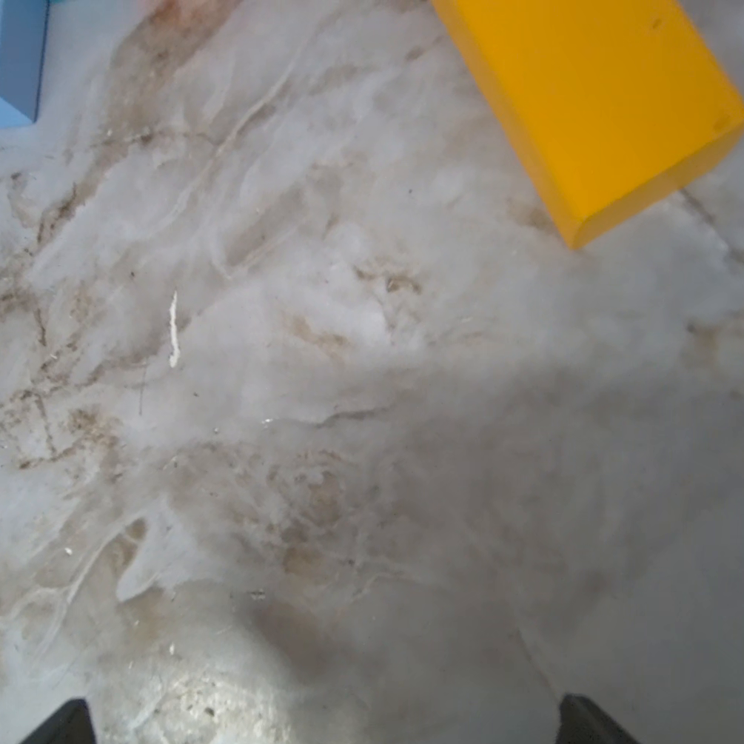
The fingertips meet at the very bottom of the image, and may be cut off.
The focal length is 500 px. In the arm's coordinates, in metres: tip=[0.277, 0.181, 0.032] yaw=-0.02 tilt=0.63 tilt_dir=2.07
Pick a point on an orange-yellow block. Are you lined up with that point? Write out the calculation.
Orange-yellow block: at (599, 109)
Where the gripper would land if lowered vertically: (359, 688)
Error right in the image ≈ 0.049 m
Error up in the image ≈ 0.105 m
Image right, in the arm's axes = (cos(yaw), sin(yaw)) = (cos(-0.02), sin(-0.02)) = (1.000, -0.020)
Image up, in the arm's axes = (-sin(yaw), cos(yaw)) = (0.020, 1.000)
Move = error right × image right + error up × image up = 0.049 × (1.000, -0.020) + 0.105 × (0.020, 1.000) = (0.051, 0.104) m
Goal = tip + move = (0.277, 0.181) + (0.051, 0.104) = (0.328, 0.285) m
Distance to move = √(0.051² + 0.104²) = 0.116 m
Lined up (within 0.02 m)? 0.116 ≥ 0.02, so no
